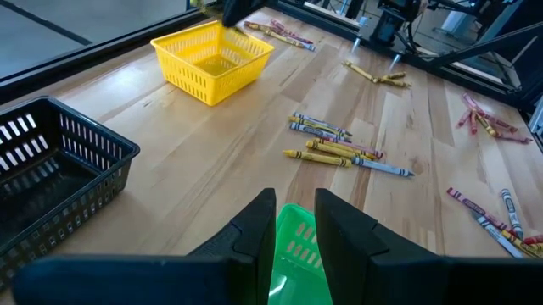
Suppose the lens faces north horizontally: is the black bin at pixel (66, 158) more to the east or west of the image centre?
west
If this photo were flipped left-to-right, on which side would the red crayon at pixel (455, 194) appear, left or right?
left
